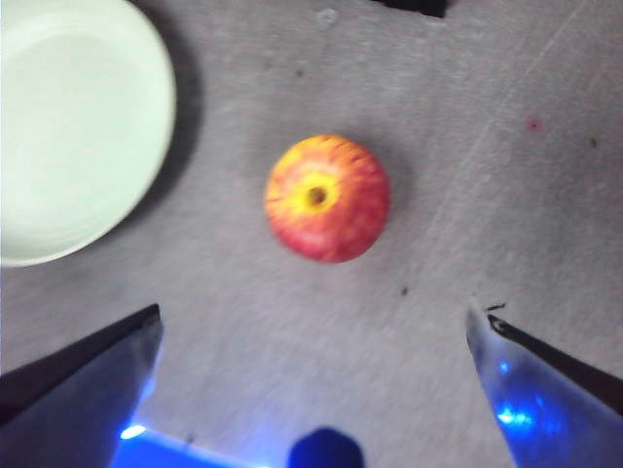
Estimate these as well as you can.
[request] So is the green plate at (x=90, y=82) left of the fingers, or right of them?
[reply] left
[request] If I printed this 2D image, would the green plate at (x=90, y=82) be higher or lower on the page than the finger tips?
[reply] higher
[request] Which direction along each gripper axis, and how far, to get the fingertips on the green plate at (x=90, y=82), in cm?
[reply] 17 centimeters left, 6 centimeters up, 23 centimeters forward
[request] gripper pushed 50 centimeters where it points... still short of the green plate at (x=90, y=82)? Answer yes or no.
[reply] no
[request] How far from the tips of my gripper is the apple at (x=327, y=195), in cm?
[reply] around 11 centimeters
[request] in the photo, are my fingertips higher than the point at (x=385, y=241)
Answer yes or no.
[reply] no
